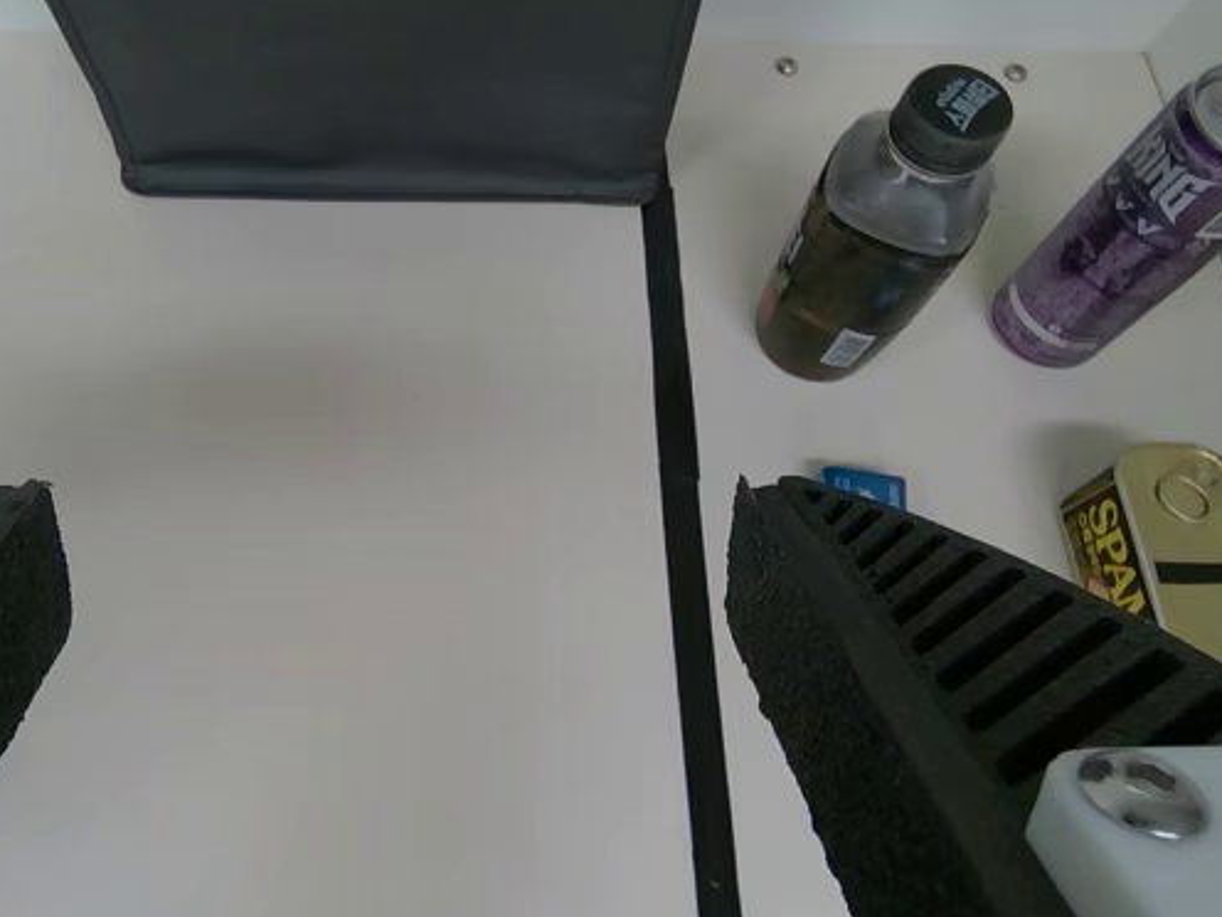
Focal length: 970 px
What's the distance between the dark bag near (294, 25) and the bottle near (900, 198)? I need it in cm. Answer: about 27.4 cm
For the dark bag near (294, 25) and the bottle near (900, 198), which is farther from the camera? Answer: the dark bag
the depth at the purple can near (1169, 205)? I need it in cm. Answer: about 39.6 cm
